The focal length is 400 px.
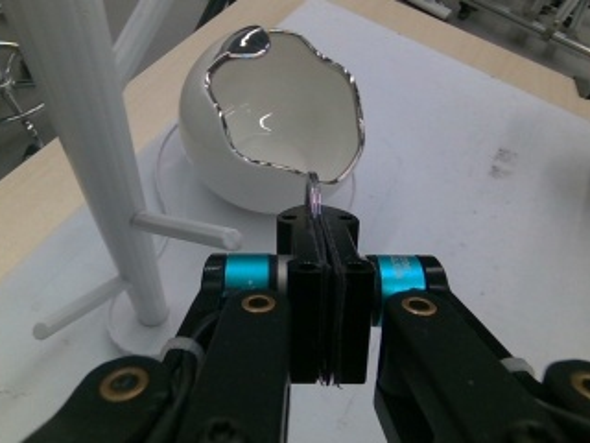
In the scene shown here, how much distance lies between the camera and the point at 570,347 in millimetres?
318

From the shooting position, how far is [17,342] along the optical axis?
234 millimetres

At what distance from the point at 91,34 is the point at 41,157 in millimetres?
273

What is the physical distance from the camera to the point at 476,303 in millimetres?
324

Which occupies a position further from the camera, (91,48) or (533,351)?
(533,351)

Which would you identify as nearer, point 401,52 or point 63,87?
point 63,87

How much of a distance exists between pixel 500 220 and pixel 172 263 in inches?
11.84

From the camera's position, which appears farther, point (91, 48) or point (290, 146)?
point (290, 146)

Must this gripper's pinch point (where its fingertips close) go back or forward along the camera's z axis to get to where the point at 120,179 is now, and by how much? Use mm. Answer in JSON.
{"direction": "forward", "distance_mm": 19}

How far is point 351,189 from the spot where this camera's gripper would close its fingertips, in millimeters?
246

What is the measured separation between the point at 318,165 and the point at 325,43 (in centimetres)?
25.4

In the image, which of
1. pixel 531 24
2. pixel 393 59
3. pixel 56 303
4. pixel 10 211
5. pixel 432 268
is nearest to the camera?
pixel 432 268

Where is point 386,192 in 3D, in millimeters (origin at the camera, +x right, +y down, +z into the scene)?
(84, -26, 375)

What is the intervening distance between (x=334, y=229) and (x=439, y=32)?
56.4 cm

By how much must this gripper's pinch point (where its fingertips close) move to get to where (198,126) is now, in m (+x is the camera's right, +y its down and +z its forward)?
(-0.063, -0.064, 0.124)

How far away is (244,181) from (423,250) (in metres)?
0.178

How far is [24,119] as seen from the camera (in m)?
0.910

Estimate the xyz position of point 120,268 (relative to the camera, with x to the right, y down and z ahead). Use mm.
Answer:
(-80, 22, 180)

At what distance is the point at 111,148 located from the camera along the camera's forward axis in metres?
0.122

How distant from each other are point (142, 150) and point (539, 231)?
14.50 inches

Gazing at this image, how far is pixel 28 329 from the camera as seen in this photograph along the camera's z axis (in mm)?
239

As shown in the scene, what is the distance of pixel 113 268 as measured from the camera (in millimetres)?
268

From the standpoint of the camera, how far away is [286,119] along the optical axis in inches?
12.30

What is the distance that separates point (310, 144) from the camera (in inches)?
12.45

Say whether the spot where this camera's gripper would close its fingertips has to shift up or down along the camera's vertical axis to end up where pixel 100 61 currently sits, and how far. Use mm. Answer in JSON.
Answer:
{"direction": "up", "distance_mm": 49}

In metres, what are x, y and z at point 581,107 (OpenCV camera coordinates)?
(0.368, -0.146, 0.531)

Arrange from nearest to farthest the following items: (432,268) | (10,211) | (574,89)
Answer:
(432,268)
(10,211)
(574,89)
